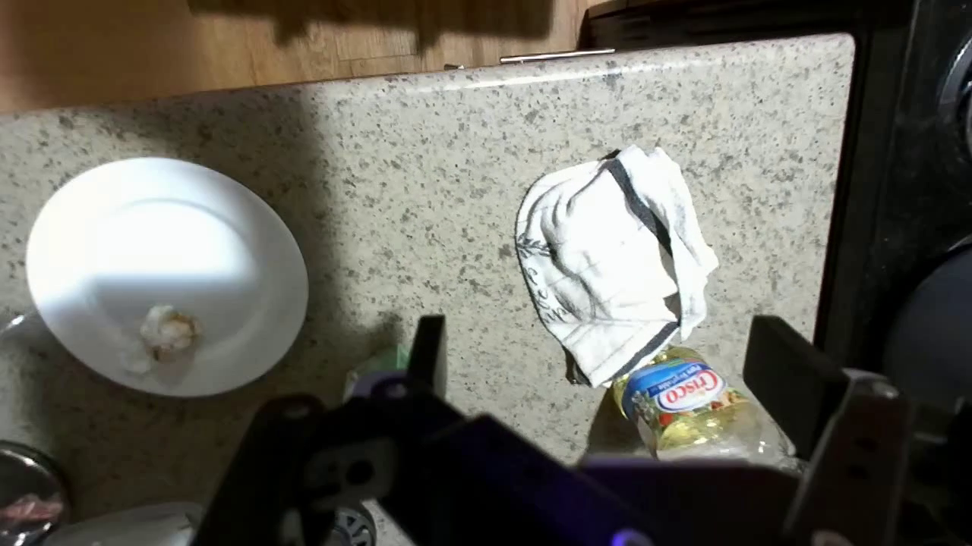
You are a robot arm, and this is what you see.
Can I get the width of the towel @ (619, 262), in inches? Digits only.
6.6
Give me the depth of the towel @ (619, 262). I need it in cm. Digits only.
50.0
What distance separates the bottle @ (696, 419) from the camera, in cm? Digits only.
49.3
